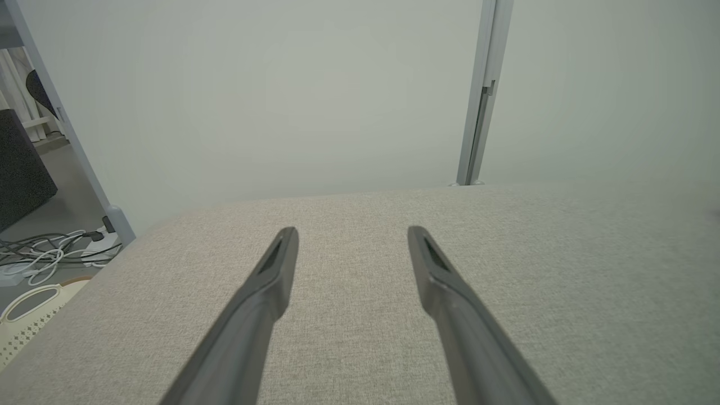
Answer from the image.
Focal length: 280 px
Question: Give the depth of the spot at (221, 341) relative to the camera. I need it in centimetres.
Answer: ~6.0 cm

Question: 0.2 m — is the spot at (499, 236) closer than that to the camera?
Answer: No

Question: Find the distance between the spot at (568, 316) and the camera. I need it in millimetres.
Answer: ~222 mm

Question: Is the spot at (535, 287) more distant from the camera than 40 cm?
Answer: No

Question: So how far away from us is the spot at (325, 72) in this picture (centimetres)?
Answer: ~61.7 cm

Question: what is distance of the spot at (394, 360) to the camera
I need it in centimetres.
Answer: ~20.0 cm

